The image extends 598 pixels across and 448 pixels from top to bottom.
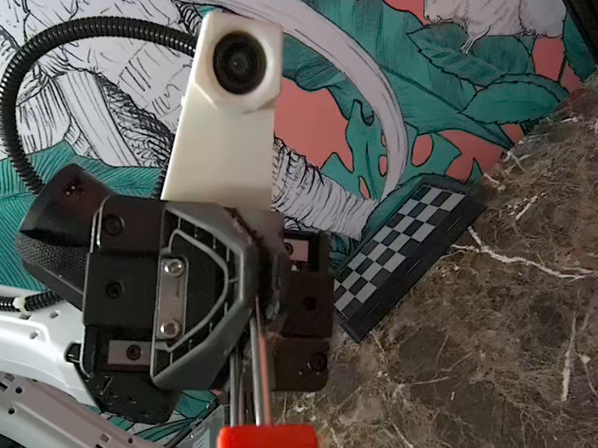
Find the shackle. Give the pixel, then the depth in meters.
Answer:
[259,372], 0.127 meters

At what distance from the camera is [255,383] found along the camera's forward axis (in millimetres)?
127

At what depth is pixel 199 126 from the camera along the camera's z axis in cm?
20.4

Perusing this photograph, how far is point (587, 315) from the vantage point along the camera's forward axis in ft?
1.54

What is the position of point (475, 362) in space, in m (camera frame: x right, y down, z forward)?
(0.181, 0.136, 0.518)

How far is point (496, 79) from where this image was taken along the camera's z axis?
30.82 inches

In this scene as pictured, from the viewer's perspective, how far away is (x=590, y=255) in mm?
516

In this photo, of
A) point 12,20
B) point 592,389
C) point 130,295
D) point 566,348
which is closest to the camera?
point 130,295

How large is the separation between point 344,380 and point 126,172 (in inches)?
16.17

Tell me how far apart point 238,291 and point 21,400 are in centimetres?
41.5

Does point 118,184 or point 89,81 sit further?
point 118,184

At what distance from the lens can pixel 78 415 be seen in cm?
46.2

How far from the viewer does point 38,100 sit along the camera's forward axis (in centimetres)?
66.7

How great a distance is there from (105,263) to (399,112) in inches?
25.09

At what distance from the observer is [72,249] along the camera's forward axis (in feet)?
0.83

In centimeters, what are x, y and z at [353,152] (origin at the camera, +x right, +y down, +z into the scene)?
(7.9, -9.6, 76.9)

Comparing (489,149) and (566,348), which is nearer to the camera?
(566,348)

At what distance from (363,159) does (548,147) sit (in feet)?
0.82
